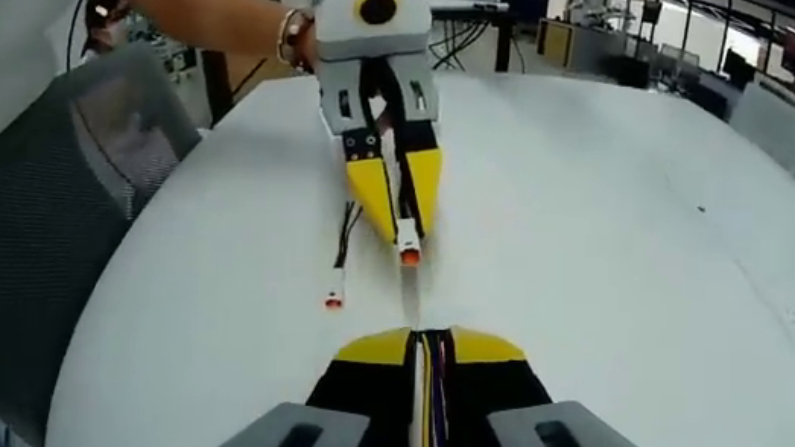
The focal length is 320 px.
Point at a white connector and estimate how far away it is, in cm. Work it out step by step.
Location: (406, 240)
Edge pixels: (408, 219), (408, 265)
Size in the image = 265 - 219 = 46 px
Real size: about 2.5 cm
Depth = focal length * real size / size in the image = 320 * 2.5 / 46 = 17.4 cm
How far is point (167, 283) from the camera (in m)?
0.168
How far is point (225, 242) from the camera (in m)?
0.209
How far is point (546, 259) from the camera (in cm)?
20.9
